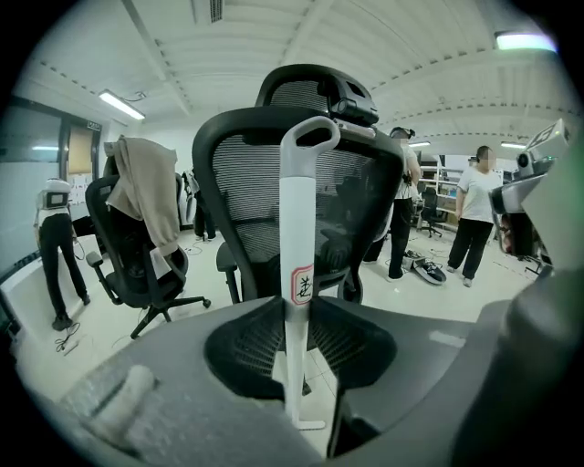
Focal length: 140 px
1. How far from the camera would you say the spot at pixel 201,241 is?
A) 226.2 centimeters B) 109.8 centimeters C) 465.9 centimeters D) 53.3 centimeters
A
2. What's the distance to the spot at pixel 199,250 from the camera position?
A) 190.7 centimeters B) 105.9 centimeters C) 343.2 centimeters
A
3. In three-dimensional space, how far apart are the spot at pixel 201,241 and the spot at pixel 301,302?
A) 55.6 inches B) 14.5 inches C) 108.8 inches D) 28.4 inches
C
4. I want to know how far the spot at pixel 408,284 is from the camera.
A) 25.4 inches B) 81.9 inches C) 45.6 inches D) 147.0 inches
C
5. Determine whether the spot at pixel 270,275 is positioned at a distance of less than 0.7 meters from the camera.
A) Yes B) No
A
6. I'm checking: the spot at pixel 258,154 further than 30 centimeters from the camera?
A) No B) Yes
A
